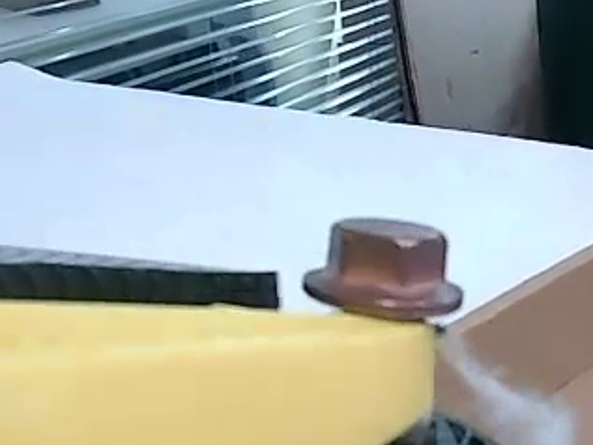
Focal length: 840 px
Q: Guess how far point (317, 45) is from the lens.
(A) 107 in (B) 48 in (C) 71 in
A: (B) 48 in
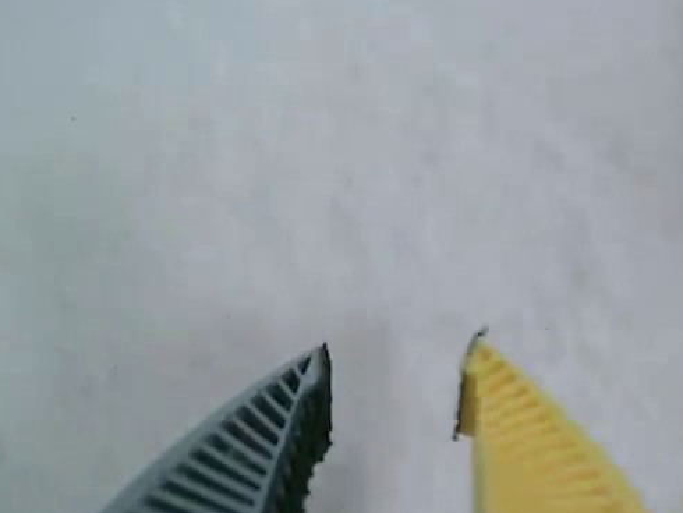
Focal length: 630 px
Q: Guess how far point (116, 474) is from the lens.
(A) 2 in (B) 13 in (C) 7 in (D) 4 in
A: (C) 7 in
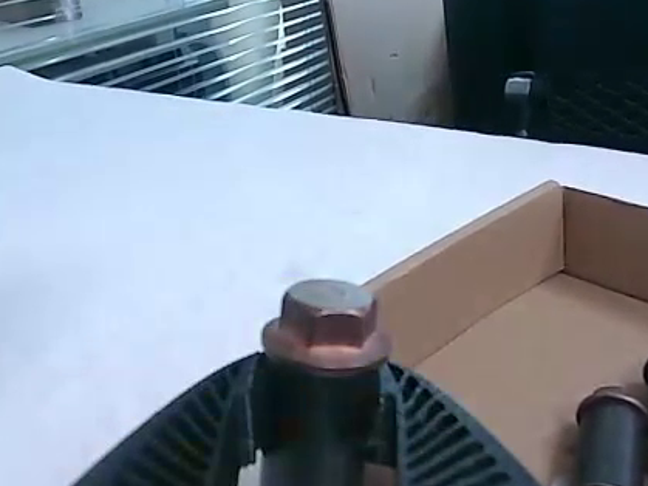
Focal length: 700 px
Q: Guess how far point (633, 398) is from the lens.
(A) 5 in (B) 8 in
A: (B) 8 in
